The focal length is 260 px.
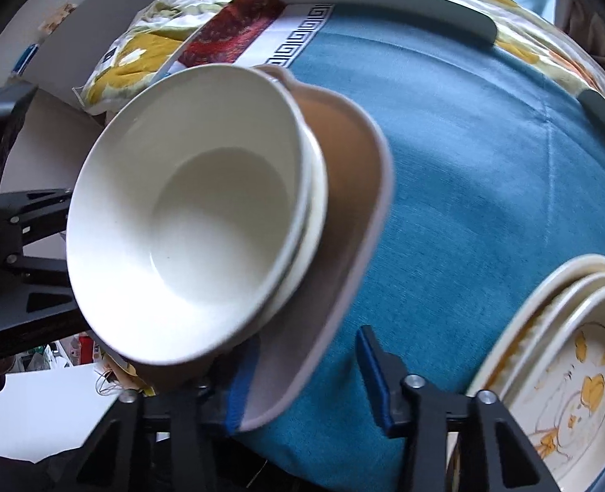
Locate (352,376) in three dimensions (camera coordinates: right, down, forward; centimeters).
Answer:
(2.6, 6.7, 12.0)

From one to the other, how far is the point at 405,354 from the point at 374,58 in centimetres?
21.3

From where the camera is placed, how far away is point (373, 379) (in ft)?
0.262

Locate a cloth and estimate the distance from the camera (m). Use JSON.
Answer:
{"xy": [492, 158], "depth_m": 0.126}

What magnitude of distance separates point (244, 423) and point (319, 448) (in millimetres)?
79

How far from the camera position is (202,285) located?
115 millimetres

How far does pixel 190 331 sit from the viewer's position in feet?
0.303

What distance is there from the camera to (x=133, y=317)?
88 millimetres

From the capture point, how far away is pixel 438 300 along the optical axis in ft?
0.388

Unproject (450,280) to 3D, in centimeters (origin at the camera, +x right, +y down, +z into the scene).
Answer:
(7.8, 1.7, 11.9)

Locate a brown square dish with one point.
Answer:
[354, 184]

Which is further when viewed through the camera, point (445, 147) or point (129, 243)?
point (445, 147)

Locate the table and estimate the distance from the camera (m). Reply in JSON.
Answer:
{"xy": [450, 108], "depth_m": 0.139}

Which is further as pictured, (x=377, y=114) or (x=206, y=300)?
(x=377, y=114)

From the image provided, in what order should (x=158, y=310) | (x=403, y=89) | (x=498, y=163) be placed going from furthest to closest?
(x=403, y=89), (x=498, y=163), (x=158, y=310)

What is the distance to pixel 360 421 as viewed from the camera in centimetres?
11.3

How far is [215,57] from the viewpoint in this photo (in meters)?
0.200

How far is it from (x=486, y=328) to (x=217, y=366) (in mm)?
134

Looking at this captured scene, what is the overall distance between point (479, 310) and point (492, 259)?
30mm

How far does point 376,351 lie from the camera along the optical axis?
0.090 m
